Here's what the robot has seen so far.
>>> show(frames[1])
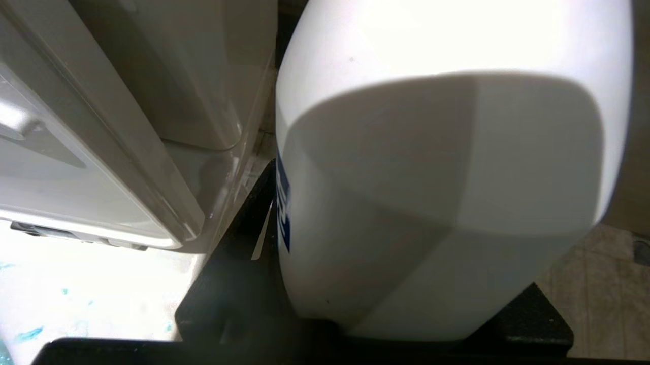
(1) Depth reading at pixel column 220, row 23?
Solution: 0.21 m
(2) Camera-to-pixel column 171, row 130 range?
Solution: 0.26 m
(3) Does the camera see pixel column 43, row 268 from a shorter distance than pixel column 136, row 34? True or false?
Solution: false
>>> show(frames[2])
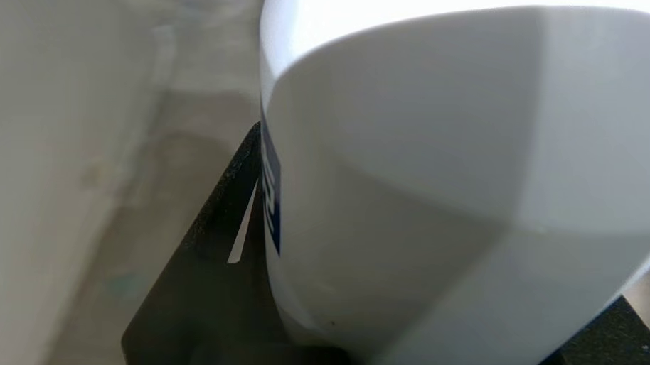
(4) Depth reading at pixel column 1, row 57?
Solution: 0.30 m
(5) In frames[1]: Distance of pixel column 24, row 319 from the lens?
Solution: 0.25 m
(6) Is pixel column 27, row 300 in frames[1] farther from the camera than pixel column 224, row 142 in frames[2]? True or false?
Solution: false
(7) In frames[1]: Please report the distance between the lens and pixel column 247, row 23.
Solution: 0.26 m
